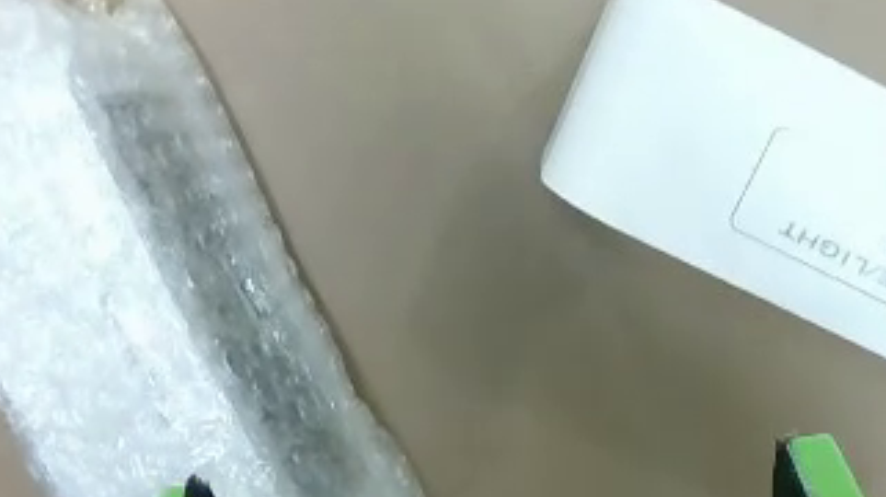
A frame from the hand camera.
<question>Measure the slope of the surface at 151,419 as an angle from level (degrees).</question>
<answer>11 deg.</answer>
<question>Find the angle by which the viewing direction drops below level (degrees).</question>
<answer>78 deg.</answer>
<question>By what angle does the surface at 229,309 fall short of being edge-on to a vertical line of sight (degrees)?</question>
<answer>8 deg.</answer>
